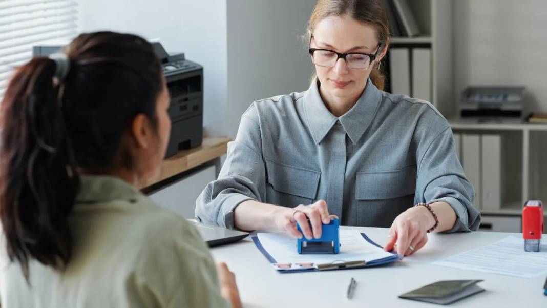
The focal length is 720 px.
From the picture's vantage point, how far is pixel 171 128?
2.68m

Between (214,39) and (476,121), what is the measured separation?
141 cm

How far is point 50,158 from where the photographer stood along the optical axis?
84cm

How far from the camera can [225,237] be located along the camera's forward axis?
5.43 feet

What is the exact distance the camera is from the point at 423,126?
1938mm

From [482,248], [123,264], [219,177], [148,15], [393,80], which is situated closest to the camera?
[123,264]

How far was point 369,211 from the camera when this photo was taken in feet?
6.40

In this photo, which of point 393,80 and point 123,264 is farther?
point 393,80

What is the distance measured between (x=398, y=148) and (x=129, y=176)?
3.67 ft

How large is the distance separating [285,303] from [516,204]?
265 cm

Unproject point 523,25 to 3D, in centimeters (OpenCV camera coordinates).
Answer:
(126, -65, 365)

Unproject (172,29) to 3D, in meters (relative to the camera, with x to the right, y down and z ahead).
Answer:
(-0.42, -0.52, 3.01)

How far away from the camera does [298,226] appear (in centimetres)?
155

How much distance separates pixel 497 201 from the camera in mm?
3531

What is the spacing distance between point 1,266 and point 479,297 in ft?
2.67

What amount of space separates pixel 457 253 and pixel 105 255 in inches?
37.2

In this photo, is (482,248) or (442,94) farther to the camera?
(442,94)

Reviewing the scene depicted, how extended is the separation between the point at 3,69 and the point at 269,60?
3.80 ft

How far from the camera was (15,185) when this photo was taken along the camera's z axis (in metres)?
0.85

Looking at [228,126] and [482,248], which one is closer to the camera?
[482,248]

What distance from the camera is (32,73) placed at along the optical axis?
869mm

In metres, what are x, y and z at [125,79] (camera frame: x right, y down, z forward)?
(-0.18, -0.09, 0.88)

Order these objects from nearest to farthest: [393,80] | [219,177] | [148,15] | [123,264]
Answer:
[123,264] → [219,177] → [148,15] → [393,80]
